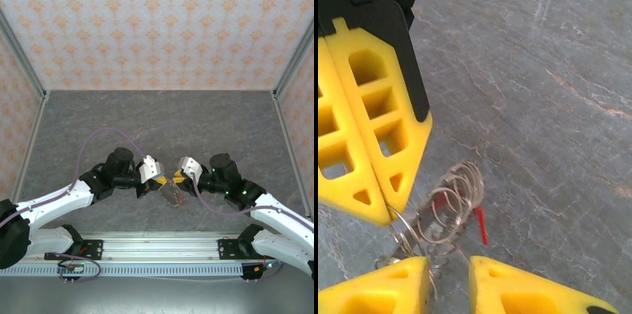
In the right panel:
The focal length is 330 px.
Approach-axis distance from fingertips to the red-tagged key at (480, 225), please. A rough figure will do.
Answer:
~16cm
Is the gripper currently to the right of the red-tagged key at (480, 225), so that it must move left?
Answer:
No
